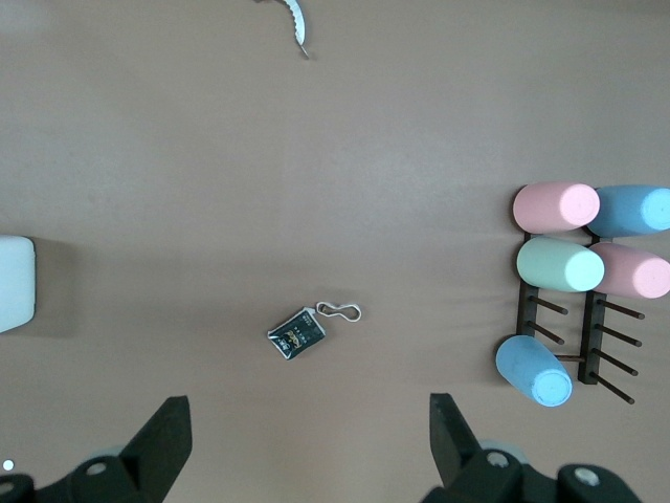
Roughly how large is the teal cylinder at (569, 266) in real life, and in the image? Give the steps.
Actual size ≈ 12.3 cm
Endpoints: (517, 258), (603, 272)
Size in the image = sqrt((603 - 517)^2 + (272 - 258)^2) = 87 px
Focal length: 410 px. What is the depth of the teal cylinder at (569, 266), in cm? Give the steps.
Distance from the camera = focal length * actual size / size in the image = 410 * 12.3 / 87 = 58.0 cm
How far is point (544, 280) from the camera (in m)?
0.57
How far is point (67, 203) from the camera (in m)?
0.64
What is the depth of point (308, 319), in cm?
63.3
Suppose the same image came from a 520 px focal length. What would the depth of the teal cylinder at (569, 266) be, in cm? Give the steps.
Distance from the camera = focal length * actual size / size in the image = 520 * 12.3 / 87 = 73.5 cm
